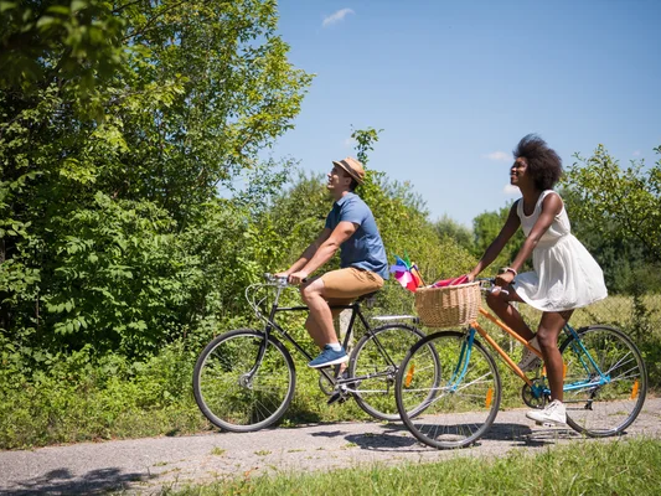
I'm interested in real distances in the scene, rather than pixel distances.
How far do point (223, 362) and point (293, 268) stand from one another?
1.03m

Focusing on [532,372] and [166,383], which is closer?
[532,372]

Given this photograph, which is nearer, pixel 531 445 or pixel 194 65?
pixel 531 445

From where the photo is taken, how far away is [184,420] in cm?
573

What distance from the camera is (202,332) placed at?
805 centimetres

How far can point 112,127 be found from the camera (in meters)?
7.65

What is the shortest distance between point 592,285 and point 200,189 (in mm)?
6007

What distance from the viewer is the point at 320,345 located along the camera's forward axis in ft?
18.5

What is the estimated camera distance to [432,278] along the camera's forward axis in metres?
12.0

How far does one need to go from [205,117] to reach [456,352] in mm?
6258

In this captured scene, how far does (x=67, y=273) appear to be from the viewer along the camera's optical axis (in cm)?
719

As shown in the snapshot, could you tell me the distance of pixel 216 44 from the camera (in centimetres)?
1082

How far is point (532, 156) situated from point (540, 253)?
2.48 feet

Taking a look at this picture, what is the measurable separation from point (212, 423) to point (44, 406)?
1.54 m

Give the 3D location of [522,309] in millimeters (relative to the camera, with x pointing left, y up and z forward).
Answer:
(-4142, -1323, 13904)

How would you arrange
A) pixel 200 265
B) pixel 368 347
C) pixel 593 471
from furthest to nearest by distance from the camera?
pixel 200 265
pixel 368 347
pixel 593 471

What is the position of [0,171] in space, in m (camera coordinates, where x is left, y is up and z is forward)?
(3.78, 0.87, 7.53)

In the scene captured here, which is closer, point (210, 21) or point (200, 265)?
point (200, 265)

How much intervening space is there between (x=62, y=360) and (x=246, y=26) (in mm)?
6695

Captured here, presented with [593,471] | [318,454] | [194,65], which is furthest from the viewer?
[194,65]

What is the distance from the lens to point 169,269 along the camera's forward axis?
7869 millimetres

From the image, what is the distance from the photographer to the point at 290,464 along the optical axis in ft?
14.7

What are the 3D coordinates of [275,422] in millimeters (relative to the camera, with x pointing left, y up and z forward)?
(496, -1587, 5926)
